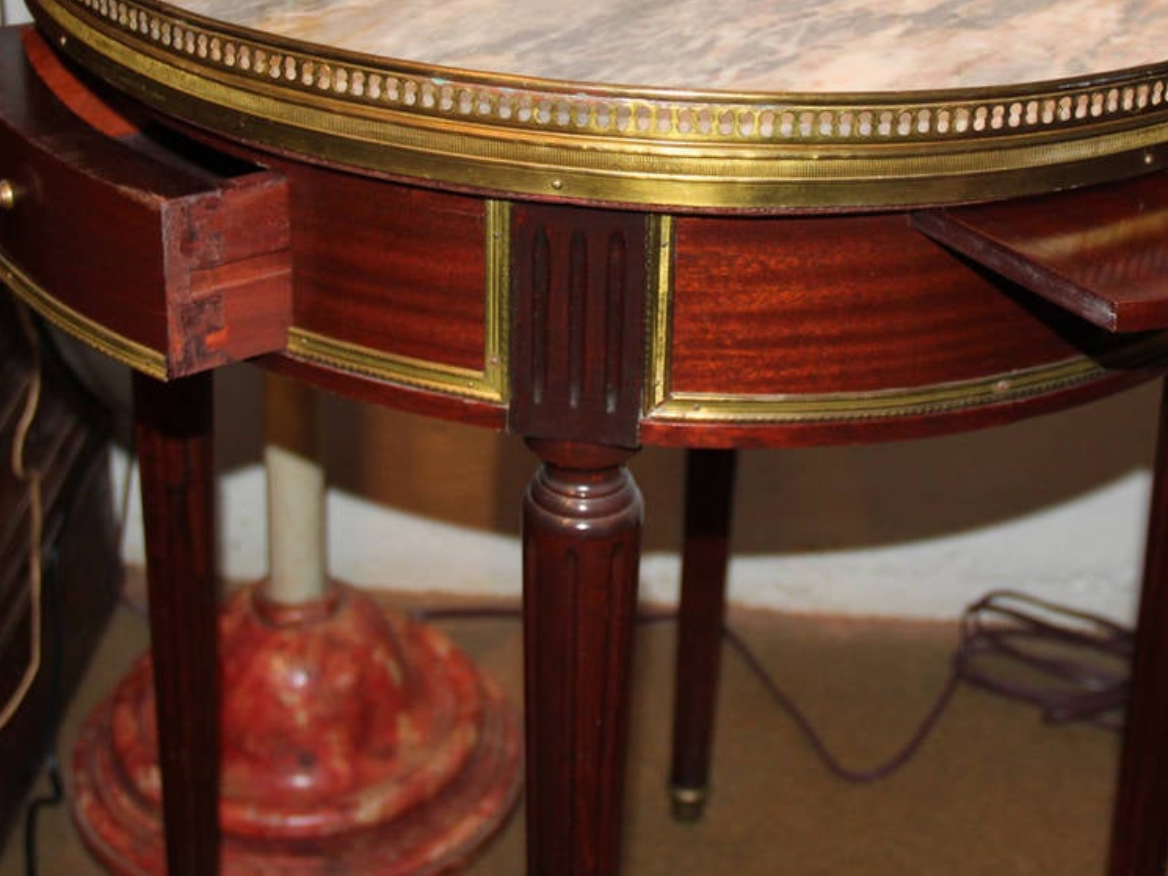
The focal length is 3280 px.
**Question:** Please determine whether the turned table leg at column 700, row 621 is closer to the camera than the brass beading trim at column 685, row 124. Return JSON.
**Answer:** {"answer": false}

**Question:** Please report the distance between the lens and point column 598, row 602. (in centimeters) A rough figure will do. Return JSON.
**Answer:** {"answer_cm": 149}

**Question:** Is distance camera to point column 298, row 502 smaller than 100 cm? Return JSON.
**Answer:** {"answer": false}

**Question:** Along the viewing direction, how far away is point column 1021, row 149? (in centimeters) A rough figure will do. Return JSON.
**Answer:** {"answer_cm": 140}

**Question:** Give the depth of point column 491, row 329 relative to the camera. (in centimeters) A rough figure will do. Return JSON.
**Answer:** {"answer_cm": 145}

